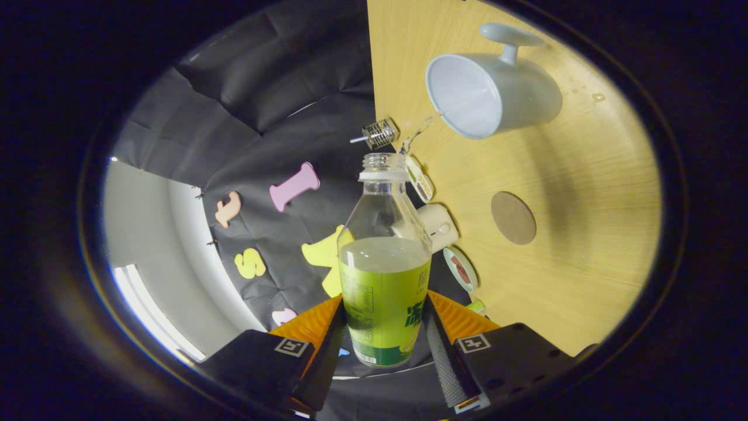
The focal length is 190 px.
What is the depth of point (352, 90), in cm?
78.7
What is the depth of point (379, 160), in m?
0.110
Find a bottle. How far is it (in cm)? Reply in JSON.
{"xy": [383, 238], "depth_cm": 10.2}
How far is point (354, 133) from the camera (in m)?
0.798
